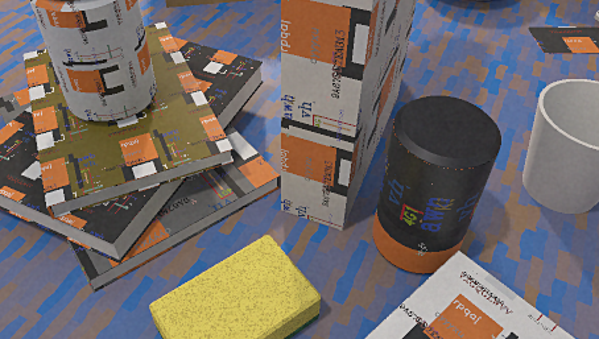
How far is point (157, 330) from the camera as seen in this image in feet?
1.19

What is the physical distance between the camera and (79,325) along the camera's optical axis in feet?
1.20

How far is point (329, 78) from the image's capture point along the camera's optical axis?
12.67 inches

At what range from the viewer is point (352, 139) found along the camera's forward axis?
350 millimetres

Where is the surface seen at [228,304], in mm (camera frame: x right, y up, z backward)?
(-46, -87, -347)

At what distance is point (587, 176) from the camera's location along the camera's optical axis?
400mm

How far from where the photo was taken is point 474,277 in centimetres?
35.7

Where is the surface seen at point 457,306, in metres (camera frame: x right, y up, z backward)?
(0.098, -0.085, -0.343)

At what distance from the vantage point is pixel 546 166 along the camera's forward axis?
419 mm

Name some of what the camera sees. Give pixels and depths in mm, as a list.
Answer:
- can (433, 181): 324 mm

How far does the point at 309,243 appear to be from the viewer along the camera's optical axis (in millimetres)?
417

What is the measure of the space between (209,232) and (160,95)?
0.415 feet
